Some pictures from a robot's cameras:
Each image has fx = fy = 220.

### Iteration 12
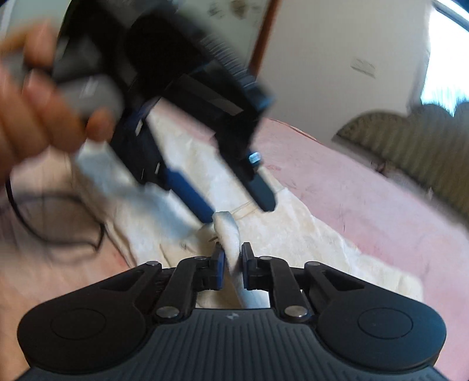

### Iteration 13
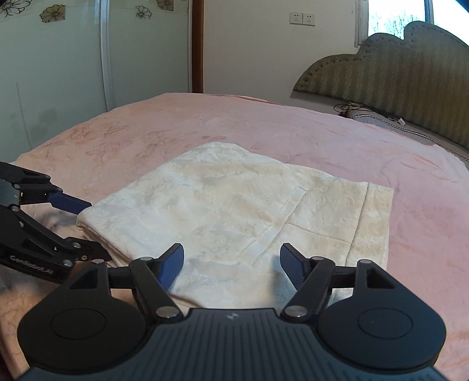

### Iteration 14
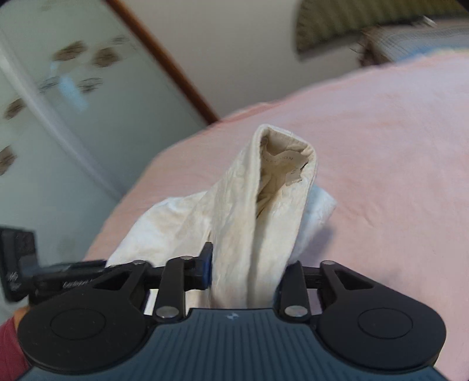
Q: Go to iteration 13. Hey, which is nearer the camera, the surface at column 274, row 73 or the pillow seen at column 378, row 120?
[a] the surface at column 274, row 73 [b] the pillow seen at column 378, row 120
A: [b] the pillow seen at column 378, row 120
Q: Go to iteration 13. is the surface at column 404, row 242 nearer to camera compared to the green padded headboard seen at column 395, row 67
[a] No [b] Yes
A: [b] Yes
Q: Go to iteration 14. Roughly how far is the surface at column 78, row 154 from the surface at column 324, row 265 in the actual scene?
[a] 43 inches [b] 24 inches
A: [a] 43 inches
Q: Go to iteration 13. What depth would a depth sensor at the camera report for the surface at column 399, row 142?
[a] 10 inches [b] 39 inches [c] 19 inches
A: [c] 19 inches
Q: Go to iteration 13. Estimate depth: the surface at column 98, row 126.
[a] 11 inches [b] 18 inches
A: [b] 18 inches
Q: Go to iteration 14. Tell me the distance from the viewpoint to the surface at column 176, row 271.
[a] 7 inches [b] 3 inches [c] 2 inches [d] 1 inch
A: [b] 3 inches
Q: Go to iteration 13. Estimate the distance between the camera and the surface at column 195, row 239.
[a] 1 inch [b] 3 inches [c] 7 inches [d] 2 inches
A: [c] 7 inches
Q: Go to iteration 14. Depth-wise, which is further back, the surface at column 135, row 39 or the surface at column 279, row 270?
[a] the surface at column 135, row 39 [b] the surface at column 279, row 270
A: [a] the surface at column 135, row 39
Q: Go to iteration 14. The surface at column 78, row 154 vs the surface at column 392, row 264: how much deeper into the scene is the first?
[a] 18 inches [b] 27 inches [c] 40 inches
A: [b] 27 inches
